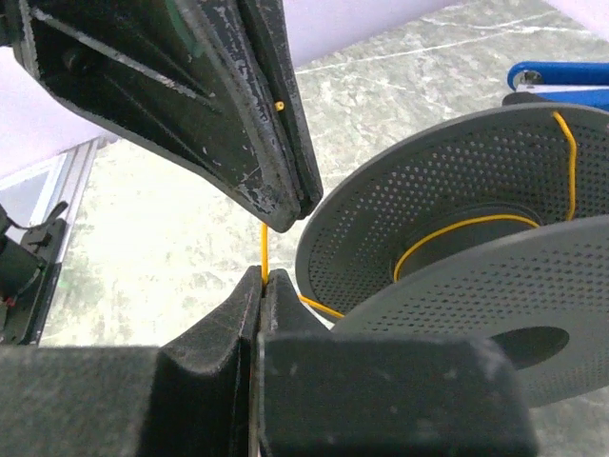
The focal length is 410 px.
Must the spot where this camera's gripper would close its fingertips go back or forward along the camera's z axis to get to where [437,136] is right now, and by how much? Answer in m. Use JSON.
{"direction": "forward", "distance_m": 0.029}

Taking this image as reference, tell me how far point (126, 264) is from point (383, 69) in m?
0.424

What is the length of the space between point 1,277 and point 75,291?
8.7 cm

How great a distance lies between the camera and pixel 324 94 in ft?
1.897

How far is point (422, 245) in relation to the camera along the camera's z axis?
0.704ft

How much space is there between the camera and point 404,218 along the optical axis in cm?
20.7

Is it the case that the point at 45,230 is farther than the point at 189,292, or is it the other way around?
the point at 45,230

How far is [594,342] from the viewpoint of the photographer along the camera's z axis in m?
0.192

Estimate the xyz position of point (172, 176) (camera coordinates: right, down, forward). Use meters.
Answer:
(-0.186, -0.073, 0.572)

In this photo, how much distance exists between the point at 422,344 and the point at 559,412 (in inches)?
11.93

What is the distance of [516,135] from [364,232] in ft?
0.262

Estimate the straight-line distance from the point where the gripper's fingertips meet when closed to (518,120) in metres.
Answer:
0.124

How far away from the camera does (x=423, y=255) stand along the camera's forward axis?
0.214 m

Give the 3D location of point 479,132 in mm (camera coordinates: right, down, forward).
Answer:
(75, -41, 180)

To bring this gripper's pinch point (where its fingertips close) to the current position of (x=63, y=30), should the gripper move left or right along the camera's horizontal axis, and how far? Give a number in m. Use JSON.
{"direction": "left", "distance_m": 0.045}

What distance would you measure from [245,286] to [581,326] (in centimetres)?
14.8

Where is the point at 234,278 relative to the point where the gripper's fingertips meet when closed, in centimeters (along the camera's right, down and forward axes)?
(-6.0, 3.3, 27.5)

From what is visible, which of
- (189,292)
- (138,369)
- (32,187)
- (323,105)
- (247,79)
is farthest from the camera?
(32,187)

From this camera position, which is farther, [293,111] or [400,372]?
[293,111]

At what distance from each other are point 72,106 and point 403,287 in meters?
0.118

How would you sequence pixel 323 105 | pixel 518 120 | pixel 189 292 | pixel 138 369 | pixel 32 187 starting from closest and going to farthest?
pixel 138 369 → pixel 518 120 → pixel 189 292 → pixel 323 105 → pixel 32 187

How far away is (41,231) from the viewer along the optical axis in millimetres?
563

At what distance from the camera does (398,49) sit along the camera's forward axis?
0.588 m

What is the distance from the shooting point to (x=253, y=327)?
8.8 cm

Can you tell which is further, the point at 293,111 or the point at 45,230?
the point at 45,230

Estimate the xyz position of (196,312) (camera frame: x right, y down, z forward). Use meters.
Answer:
(-0.109, 0.085, 0.411)

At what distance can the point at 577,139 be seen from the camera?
7.35 inches
